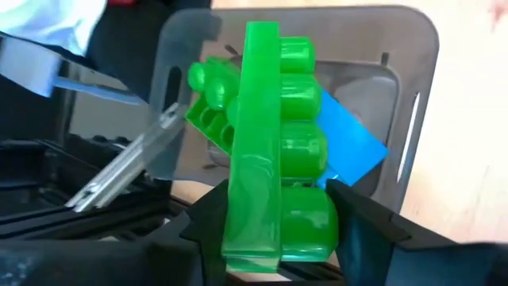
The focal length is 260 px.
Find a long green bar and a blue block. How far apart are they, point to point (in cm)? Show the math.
Long green bar: pixel (251, 243), depth: about 8.3 cm
Blue block: pixel (357, 151), depth: about 18.8 cm
Difference across the image: about 8.0 cm
Depth difference = 18.8 - 8.3 = 10.5 cm
Straight-line distance = sqrt(difference across the image^2 + depth difference^2) = sqrt(8.0^2 + 10.5^2) = 13.2 cm
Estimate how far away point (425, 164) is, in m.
0.201
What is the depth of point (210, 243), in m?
0.068
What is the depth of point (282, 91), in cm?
12.5
